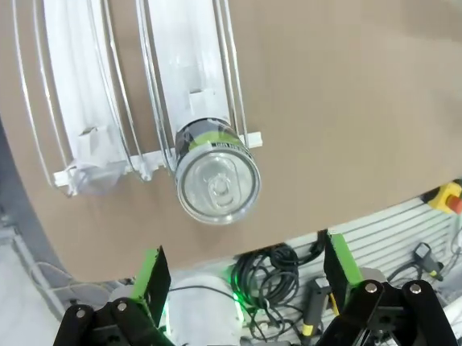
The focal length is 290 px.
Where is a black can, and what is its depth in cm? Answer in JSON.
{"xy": [216, 181], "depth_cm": 18.3}
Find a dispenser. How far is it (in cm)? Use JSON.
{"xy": [72, 80], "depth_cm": 27.0}
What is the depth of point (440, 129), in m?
0.39
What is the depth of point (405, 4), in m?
0.31
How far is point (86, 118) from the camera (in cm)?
28.6
